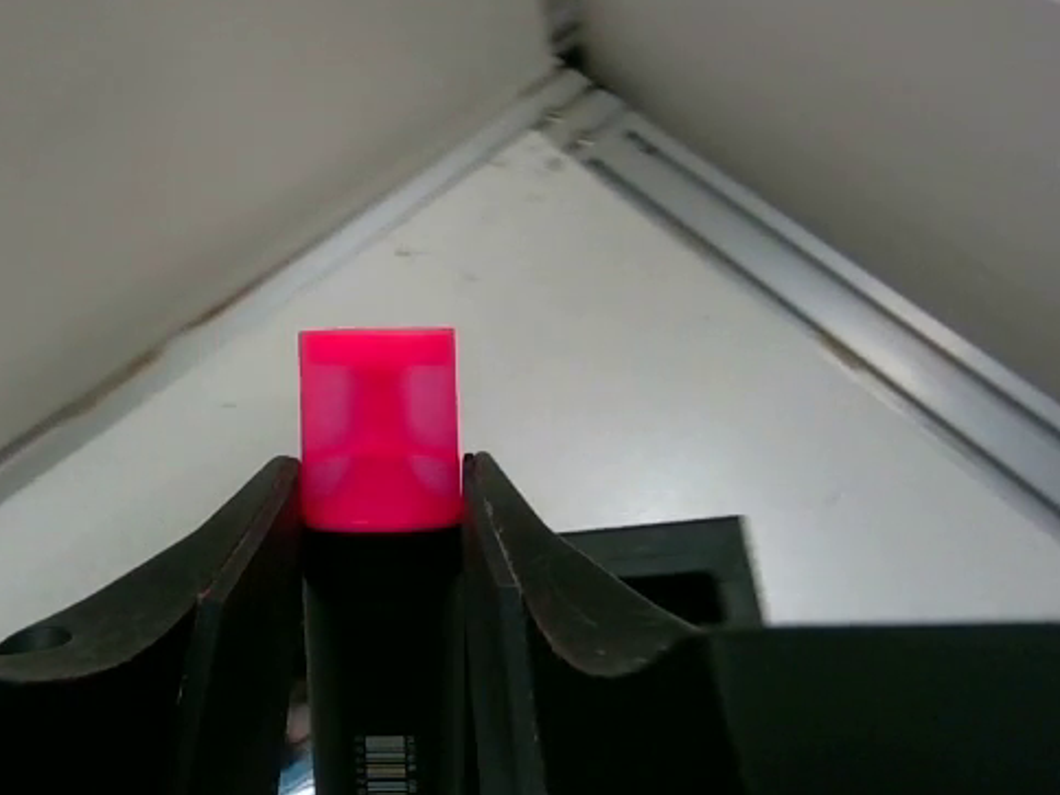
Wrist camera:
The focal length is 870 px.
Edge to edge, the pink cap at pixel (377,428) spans 2.3 cm.
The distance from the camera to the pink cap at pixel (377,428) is 12.0 cm.
